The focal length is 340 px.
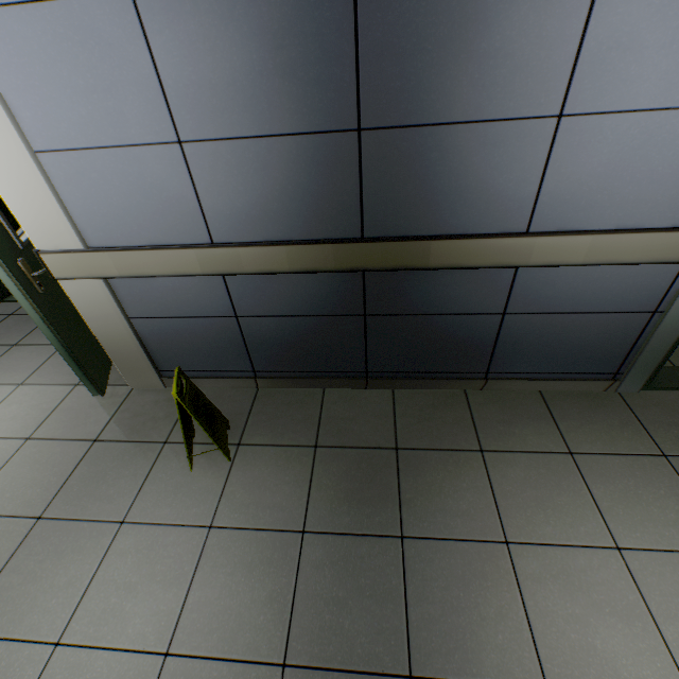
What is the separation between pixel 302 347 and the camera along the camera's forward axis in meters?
2.29

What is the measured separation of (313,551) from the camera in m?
1.68

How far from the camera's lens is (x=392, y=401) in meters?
2.37

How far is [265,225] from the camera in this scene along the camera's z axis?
1763 mm

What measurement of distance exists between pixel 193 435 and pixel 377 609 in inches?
56.8

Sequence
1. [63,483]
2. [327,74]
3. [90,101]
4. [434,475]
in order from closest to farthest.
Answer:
[327,74] → [90,101] → [434,475] → [63,483]

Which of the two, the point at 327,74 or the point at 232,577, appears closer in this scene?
the point at 327,74

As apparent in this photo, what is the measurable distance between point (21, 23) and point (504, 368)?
2898mm

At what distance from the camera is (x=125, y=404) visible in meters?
2.52

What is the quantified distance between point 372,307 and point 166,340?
4.72 ft

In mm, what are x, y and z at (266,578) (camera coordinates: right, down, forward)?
(-342, 1127, 1600)

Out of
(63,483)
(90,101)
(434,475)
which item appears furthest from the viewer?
(63,483)

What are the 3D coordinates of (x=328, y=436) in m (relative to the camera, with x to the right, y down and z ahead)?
(-0.07, 0.62, 2.18)

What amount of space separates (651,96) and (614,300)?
0.98 metres

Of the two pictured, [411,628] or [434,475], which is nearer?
[411,628]

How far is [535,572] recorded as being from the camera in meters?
1.55

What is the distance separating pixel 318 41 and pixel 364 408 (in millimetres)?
1932

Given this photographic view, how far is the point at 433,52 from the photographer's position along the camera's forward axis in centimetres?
128

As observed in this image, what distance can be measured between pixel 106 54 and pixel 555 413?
9.71ft

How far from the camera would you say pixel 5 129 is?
1.54 metres

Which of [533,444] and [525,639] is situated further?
[533,444]

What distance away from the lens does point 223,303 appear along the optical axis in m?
2.11

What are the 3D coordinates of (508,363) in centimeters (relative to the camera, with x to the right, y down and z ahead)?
(112, 16, 224)
